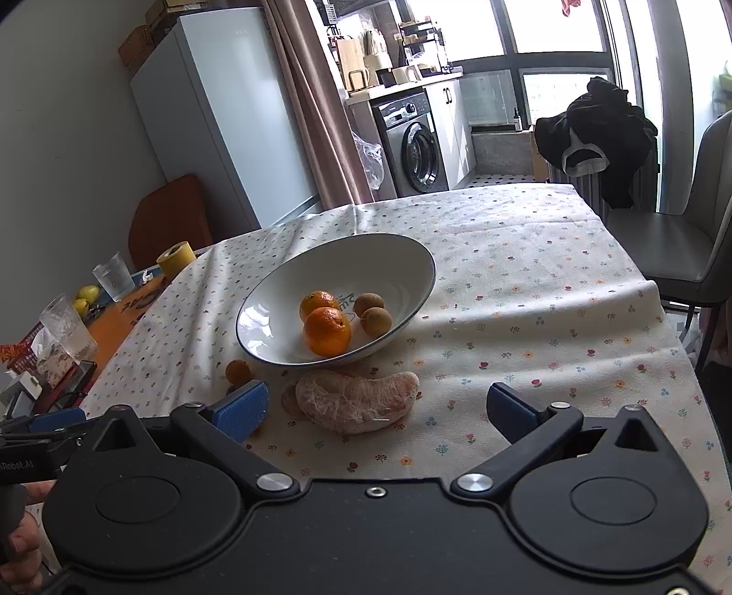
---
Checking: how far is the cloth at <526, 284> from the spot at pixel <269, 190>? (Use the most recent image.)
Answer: Roughly 1037 millimeters
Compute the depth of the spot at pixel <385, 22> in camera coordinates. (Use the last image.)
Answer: Roughly 2117 millimeters
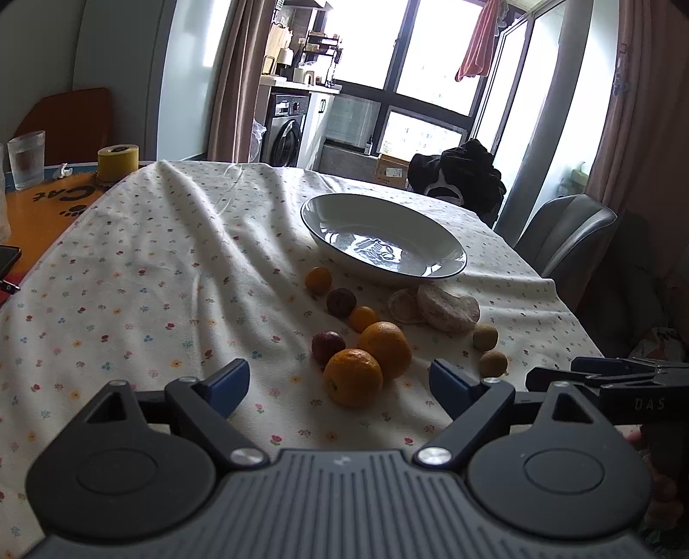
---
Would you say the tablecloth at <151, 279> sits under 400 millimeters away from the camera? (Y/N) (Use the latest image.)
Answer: Y
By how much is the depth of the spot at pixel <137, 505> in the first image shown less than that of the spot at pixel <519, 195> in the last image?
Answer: 1213 millimeters
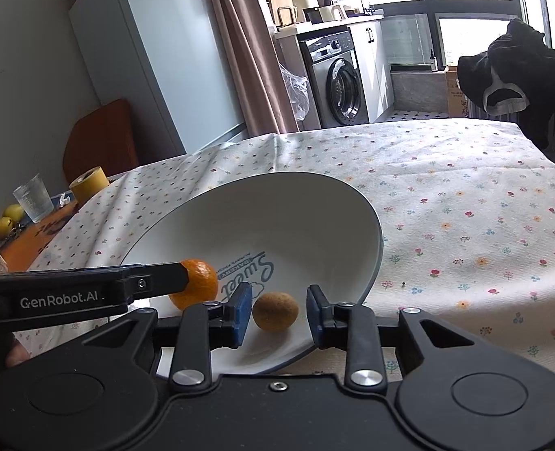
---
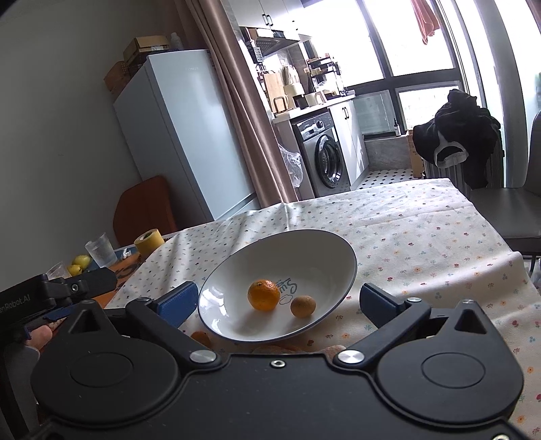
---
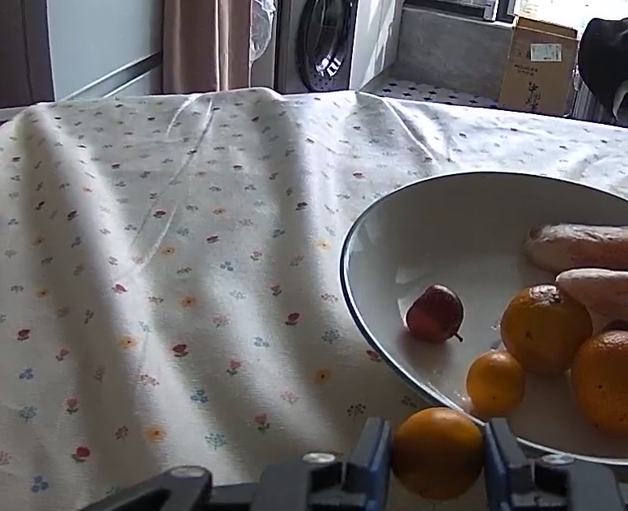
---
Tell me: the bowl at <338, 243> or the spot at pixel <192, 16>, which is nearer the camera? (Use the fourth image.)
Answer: The bowl at <338, 243>
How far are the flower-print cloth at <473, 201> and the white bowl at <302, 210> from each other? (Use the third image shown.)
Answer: Roughly 153 millimeters
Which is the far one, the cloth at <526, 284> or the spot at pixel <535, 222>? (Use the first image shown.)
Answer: The spot at pixel <535, 222>
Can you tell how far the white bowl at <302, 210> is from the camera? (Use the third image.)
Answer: Roughly 252 millimeters
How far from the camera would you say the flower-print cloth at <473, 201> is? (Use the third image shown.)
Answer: Roughly 225 millimeters
